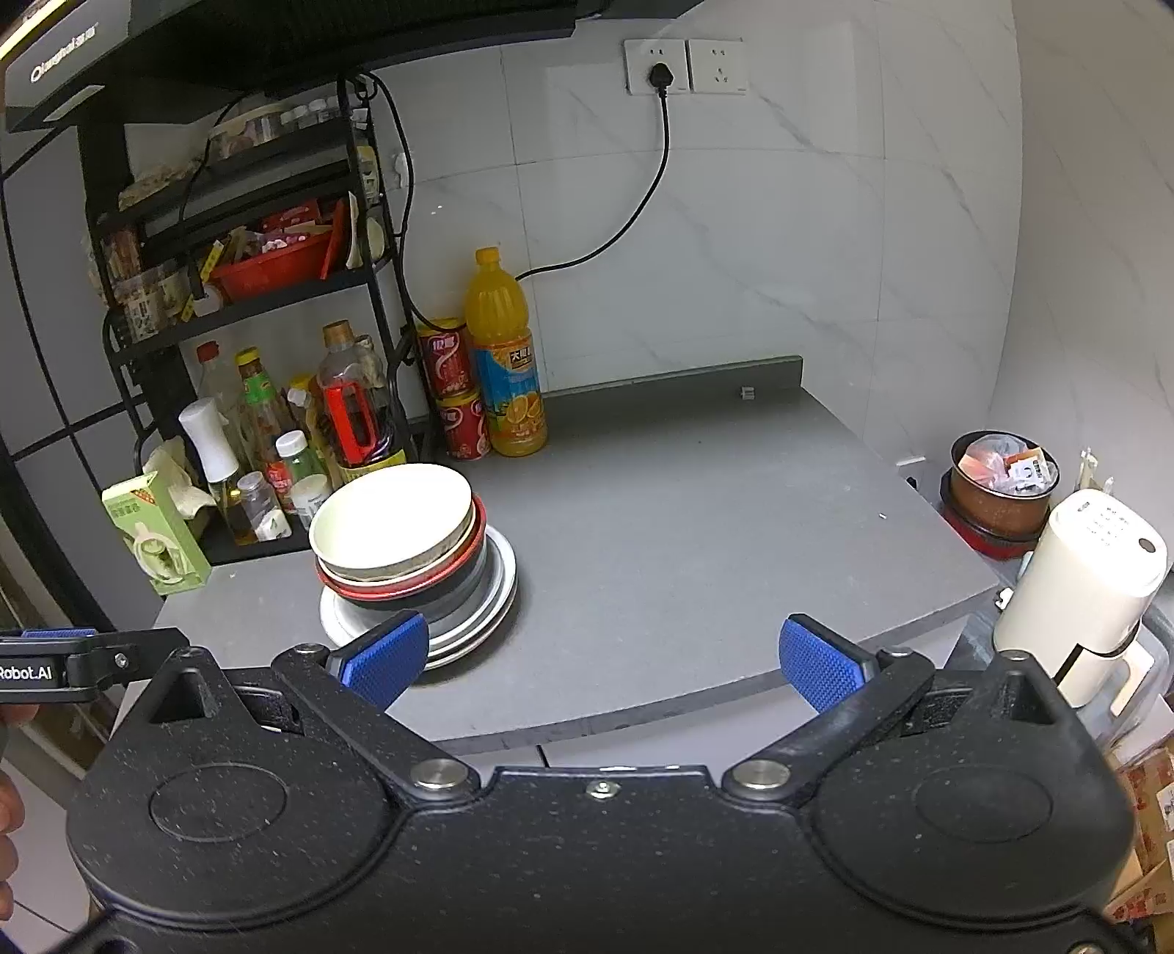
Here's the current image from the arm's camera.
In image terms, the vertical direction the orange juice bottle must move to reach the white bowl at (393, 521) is down.
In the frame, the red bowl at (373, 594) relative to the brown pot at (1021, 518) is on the left.
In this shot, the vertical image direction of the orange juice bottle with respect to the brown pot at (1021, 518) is up.
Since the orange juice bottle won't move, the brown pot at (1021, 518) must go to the left in the image to meet it.
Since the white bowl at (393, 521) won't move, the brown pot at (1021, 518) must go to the left in the image to meet it.
